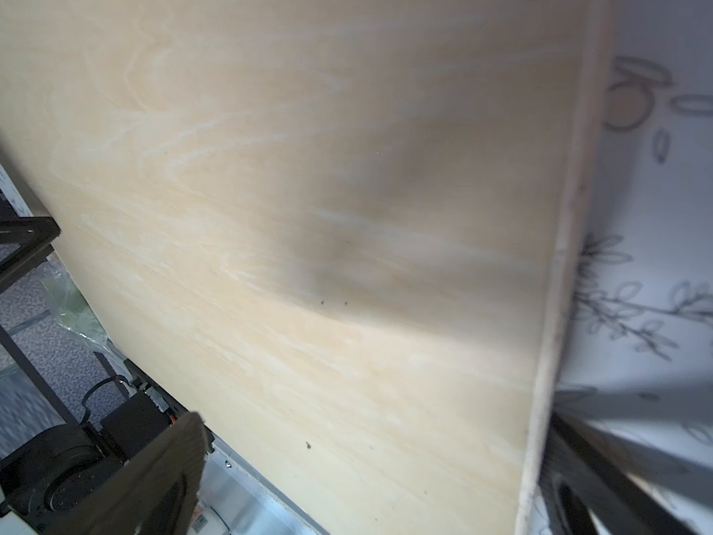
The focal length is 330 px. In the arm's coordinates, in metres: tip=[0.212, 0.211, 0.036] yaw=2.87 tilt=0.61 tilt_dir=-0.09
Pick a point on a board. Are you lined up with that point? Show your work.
Board: at (292, 127)
Going straight down, the gripper lands at: (396, 385)
Gap right in the image ≈ -0.029 m
Gap up in the image ≈ 0.073 m
Image right, in the arm's axes = (cos(yaw), sin(yaw)) = (cos(2.87), sin(2.87)) = (-0.963, 0.268)
Image up, in the arm's axes = (-sin(yaw), cos(yaw)) = (-0.268, -0.963)
Move = gap right × image right + gap up × image up = -0.029 × (-0.963, 0.268) + 0.073 × (-0.268, -0.963) = (0.008, -0.078) m
Target = tip + move = (0.212, 0.211) + (0.008, -0.078) = (0.220, 0.133) m
Length of the move = √(0.008² + (-0.078)²) = 0.078 m
Lined up (within 0.02 m)? 0.078 ≥ 0.02, so no
